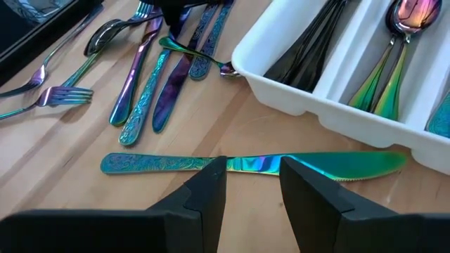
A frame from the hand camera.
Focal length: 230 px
[INFO] the blue-green knife near (140, 164) separation from fingertips: 11 centimeters
